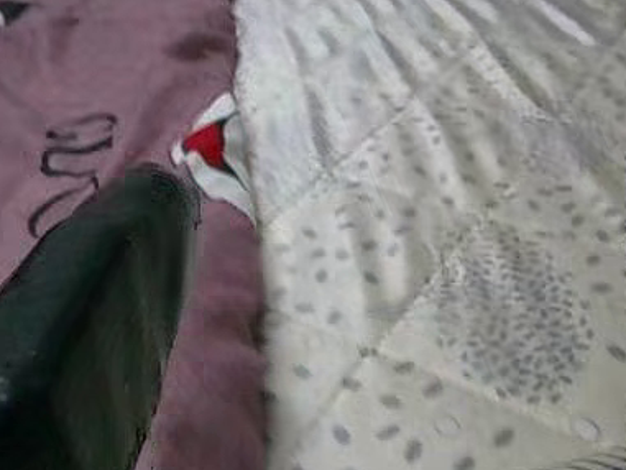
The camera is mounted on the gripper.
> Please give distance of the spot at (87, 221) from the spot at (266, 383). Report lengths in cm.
20.3cm
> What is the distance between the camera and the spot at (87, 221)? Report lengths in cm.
7.7cm
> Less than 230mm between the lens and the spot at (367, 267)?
nope
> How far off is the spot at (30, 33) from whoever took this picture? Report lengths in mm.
598mm
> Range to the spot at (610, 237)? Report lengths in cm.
30.2cm
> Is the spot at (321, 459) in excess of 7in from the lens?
yep
